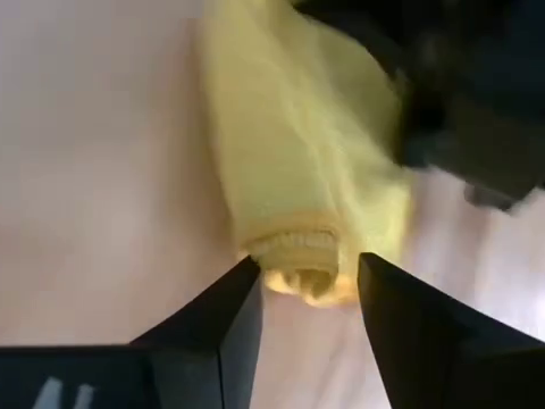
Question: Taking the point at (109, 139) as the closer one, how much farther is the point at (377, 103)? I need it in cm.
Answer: ~5.5cm

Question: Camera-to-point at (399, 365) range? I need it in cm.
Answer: ~7.9cm

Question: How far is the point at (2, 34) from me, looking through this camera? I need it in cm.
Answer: ~11.6cm

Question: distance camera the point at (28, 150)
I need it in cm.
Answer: ~11.6cm

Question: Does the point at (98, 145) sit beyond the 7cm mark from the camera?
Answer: yep

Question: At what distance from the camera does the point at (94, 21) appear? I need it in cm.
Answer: ~13.1cm

